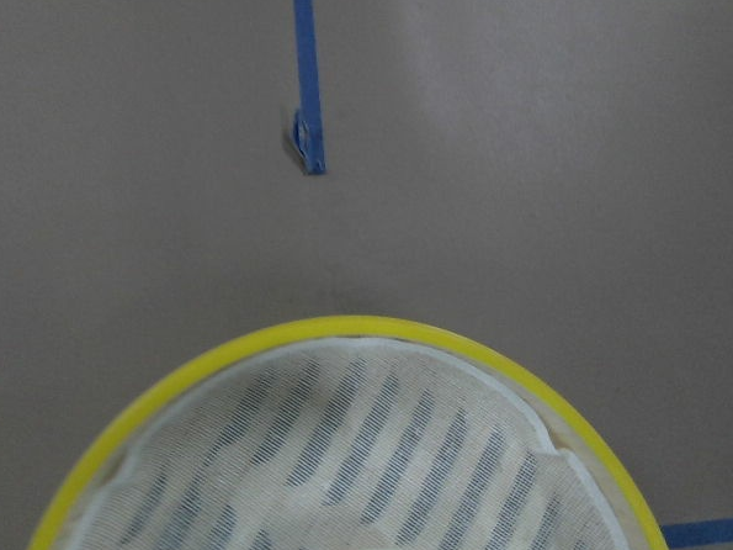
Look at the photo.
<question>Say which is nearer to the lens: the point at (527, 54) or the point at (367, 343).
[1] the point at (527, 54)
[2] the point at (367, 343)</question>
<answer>2</answer>
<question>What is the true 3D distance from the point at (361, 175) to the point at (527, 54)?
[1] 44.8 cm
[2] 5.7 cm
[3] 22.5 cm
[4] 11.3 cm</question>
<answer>4</answer>
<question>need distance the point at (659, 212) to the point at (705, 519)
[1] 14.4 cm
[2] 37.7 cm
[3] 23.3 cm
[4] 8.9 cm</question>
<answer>1</answer>
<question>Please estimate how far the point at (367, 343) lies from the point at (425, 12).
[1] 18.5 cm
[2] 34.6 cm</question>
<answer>1</answer>
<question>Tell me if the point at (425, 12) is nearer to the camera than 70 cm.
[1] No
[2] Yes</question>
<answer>2</answer>
